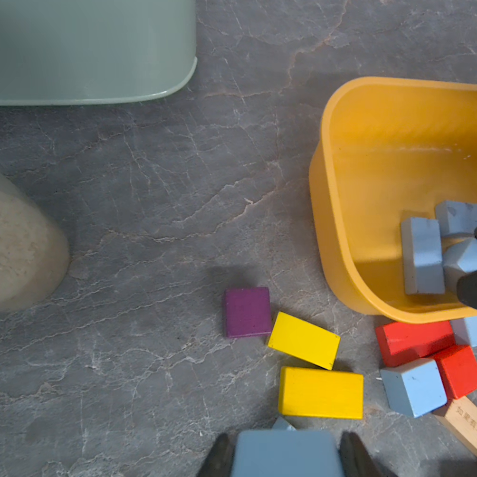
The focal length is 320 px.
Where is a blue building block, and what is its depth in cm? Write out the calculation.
Pixel: (414, 388)
Opposite edges: (387, 396), (442, 381)
Span in pixels = √((442 − 387)² + (396 − 381)²) = 57 px
Real span ≈ 4.0 cm
Distance from the camera = focal length × real span ÷ span in pixels = 320 × 4.0 ÷ 57 = 22.5 cm
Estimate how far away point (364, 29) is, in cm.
32.7
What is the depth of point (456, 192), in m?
0.31
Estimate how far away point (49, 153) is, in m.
0.22
